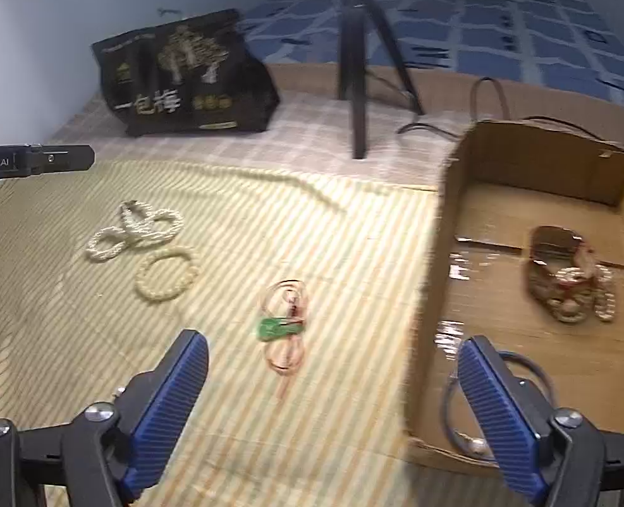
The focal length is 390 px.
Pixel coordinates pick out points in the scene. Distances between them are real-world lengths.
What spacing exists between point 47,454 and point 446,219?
0.249 m

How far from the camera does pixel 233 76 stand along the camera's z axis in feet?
1.292

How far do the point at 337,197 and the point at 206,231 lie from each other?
0.400ft

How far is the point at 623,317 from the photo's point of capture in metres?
0.212

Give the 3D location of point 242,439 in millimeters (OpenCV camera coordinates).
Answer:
(-44, 116, 219)

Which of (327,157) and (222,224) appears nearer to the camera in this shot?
(222,224)

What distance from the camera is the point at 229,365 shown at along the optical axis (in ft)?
0.833

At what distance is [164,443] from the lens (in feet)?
0.259

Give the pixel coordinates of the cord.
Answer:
(286, 335)

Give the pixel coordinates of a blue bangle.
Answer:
[449, 409]

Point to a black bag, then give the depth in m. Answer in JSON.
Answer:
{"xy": [188, 80], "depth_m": 0.415}

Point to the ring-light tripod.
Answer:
[358,67]

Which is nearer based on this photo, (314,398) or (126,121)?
(314,398)

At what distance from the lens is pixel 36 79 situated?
0.497m

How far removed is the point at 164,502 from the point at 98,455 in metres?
0.188

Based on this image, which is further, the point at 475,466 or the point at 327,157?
the point at 327,157

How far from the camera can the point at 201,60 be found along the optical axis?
39.3cm

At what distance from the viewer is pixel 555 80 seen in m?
0.476

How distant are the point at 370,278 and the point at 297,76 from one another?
0.377 meters

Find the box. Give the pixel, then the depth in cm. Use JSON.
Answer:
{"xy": [547, 155], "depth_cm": 28.0}

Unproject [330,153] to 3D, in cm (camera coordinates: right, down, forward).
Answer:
(1.9, -10.3, 39.3)

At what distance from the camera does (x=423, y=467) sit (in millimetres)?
192
